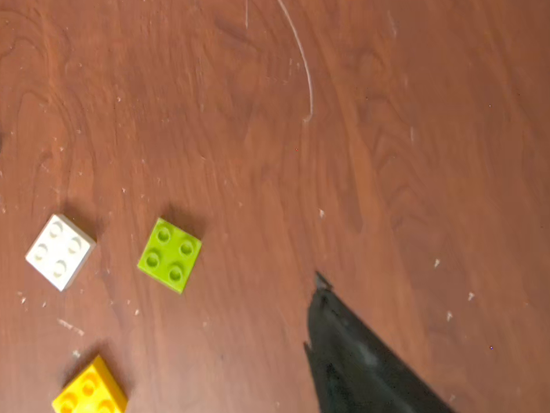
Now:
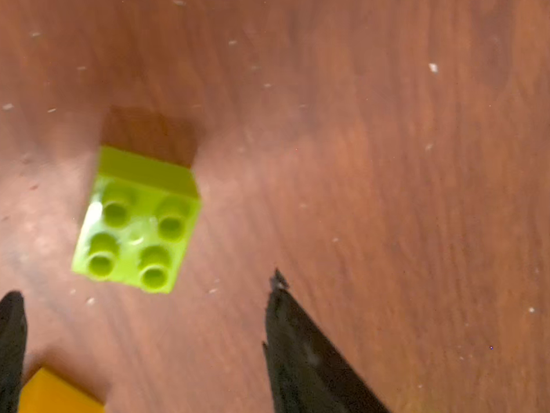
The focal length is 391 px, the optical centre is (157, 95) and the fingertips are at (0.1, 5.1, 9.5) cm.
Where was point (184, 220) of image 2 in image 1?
[193, 250]
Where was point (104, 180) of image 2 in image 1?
[159, 221]
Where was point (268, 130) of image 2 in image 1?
[239, 228]
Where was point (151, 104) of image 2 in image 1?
[186, 203]
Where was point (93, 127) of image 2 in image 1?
[158, 209]
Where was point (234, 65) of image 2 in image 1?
[225, 193]
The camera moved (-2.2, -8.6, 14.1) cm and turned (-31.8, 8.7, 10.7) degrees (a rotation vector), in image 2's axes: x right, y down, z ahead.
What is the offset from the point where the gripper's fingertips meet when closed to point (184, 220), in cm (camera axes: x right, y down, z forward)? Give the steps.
Match in image 1: (193, 250)
Lens distortion: small
With the camera's turn undone = (193, 250) rotated by (31.8, -8.7, -10.7) degrees = (139, 22)
Parallax in y = 22 − 220 = -198 px
Pixels from centre = 22 − 95 = -73 px
Depth = (focal length × move down − pixels from centre × move ahead) / parallax = (391 × (-8.6) − (-73) × 14.1) / (-198) = (-3362.6 − (-1029.3)) / (-198) = -2333.3 / (-198) = 11.8 cm
Right of the camera ≈ 0.8 cm
Down from the camera ≈ 3.5 cm
Offset = (right, down, depth) − fingertips = (0.8, 3.5, 11.8) − (0.1, 5.1, 9.5) = (0.7, -1.6, 2.3) cm
Between the fingers? no
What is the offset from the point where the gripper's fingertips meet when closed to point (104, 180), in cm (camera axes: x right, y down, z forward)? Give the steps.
Match in image 1: (159, 221)
Lens distortion: small
With the camera's turn undone = (159, 221) rotated by (31.8, -8.7, -10.7) degrees = (101, 2)
Parallax in y = 2 − 180 = -178 px
Pixels from centre = 2 − 95 = -93 px
Depth = (focal length × move down − pixels from centre × move ahead) / parallax = (391 × (-8.6) − (-93) × 14.1) / (-178) = (-3362.6 − (-1311.3)) / (-178) = -2051.3 / (-178) = 11.5 cm
Right of the camera ≈ -1.6 cm
Down from the camera ≈ 2.3 cm
Offset = (right, down, depth) − fingertips = (-1.6, 2.3, 11.5) − (0.1, 5.1, 9.5) = (-1.7, -2.8, 2.0) cm
Between the fingers? no
